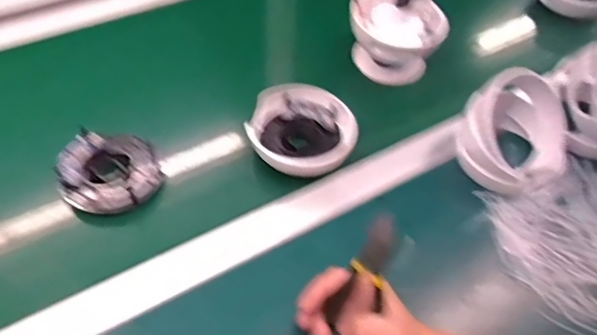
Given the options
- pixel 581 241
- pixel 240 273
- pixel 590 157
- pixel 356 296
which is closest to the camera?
pixel 356 296

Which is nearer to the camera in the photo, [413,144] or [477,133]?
[477,133]

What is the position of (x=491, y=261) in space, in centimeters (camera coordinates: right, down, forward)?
(19.5, 9.5, 50.4)

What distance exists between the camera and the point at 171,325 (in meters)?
0.438

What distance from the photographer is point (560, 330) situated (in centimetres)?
47.1

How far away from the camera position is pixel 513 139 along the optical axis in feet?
2.036

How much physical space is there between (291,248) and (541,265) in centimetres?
25.2

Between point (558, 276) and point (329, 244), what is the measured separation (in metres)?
0.229

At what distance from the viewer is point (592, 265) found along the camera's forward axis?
0.508 meters

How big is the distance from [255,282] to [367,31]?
33.8 cm

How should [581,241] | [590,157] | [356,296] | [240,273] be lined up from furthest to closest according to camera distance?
[590,157] → [581,241] → [240,273] → [356,296]

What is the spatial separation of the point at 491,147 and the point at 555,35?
0.392 metres

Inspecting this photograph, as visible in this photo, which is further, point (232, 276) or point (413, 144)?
point (413, 144)

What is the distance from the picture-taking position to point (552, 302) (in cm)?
48.2

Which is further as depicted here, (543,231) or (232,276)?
(543,231)

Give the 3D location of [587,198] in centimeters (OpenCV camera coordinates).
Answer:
(32.2, 3.5, 55.7)

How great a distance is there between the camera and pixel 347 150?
0.549 meters

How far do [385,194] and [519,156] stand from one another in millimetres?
205

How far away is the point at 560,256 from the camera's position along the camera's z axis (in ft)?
1.679

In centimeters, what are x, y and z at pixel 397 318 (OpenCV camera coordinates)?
(7.7, 11.8, 39.1)

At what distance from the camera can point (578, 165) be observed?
1.936 ft

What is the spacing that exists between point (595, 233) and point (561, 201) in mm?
46

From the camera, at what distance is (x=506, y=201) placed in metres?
0.548
